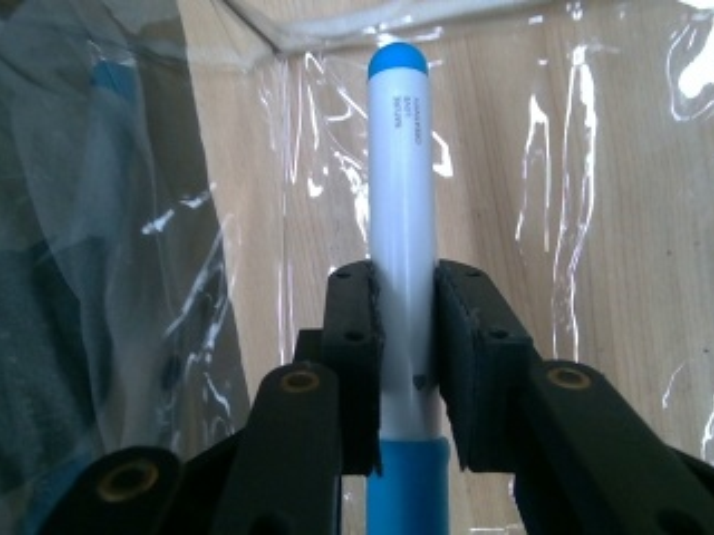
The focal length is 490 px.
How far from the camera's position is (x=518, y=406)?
73 millimetres

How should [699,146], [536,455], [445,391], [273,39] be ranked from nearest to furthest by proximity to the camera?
[536,455], [445,391], [699,146], [273,39]

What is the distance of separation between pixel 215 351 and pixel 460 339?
0.146 metres

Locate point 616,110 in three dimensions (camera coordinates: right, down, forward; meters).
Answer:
(0.086, -0.052, 0.159)

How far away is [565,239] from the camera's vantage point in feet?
0.542

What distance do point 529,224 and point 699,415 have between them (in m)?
0.084

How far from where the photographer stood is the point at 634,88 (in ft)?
0.515

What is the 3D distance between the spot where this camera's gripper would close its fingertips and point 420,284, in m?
0.009

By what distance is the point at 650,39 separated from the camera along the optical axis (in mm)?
155

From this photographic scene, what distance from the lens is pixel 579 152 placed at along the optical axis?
0.533 ft

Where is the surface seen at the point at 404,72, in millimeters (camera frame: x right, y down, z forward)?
(12, -47, 116)

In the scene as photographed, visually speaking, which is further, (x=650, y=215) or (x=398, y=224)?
(x=650, y=215)

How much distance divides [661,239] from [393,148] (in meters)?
0.103

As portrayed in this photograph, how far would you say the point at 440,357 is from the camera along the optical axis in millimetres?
99

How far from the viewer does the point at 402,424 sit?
9.4 centimetres

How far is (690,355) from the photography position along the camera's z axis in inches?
6.18

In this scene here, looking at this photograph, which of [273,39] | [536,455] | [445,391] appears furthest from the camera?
[273,39]

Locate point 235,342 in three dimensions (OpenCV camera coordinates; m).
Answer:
(-0.050, 0.031, 0.202)

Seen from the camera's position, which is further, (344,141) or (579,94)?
(344,141)

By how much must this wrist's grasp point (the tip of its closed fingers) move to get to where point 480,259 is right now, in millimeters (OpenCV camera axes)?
(34, -9, 61)

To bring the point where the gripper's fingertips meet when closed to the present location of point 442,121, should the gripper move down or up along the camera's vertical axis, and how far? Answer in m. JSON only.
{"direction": "up", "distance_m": 0.059}

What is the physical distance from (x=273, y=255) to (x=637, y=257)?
0.131 meters

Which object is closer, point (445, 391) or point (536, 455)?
point (536, 455)

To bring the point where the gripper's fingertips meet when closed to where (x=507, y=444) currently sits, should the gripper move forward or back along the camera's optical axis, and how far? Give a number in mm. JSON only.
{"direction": "back", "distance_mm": 35}

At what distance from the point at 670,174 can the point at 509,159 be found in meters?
0.051

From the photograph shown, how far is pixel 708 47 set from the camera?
0.151m

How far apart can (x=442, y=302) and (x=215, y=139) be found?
13.9 centimetres
